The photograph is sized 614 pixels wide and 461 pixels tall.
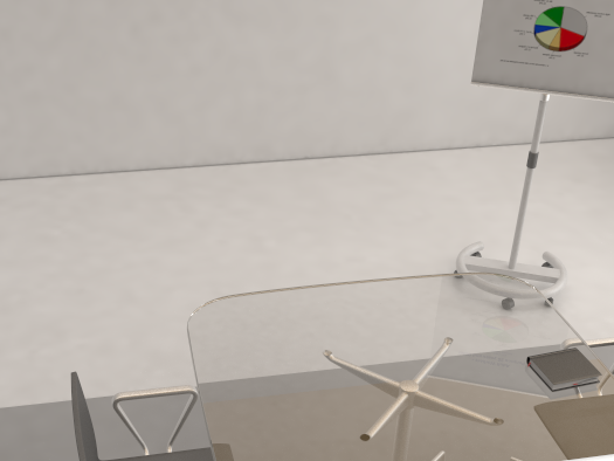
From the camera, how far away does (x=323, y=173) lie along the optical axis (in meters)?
6.24

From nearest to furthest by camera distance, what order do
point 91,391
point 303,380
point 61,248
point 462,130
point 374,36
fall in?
point 303,380
point 91,391
point 61,248
point 374,36
point 462,130

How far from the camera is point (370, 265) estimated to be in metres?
5.36

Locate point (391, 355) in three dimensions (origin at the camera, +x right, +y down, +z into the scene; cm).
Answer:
(28, 42, 347)

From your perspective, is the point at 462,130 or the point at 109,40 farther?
the point at 462,130

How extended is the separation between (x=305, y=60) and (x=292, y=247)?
1.24 m

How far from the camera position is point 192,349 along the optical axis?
344 centimetres

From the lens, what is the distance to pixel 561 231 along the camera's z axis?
5.78 m

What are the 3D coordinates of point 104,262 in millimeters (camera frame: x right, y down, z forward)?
(-1031, 164, 5241)

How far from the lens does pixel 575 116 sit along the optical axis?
6.75m

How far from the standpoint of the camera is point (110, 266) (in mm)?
5215

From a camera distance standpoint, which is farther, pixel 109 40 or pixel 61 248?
pixel 109 40

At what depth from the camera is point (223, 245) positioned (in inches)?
215

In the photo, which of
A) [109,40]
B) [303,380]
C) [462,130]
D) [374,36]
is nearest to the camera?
[303,380]

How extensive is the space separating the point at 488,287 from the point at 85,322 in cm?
194

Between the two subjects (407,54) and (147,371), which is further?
(407,54)

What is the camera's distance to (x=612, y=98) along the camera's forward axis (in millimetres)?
4677

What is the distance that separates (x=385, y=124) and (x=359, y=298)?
2.83m

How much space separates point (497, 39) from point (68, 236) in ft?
7.87

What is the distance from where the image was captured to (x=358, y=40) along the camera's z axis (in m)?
6.11

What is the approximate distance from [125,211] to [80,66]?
84 cm

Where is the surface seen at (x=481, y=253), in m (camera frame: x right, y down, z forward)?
(0.92, 0.12, 5.53)

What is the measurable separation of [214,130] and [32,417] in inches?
97.5
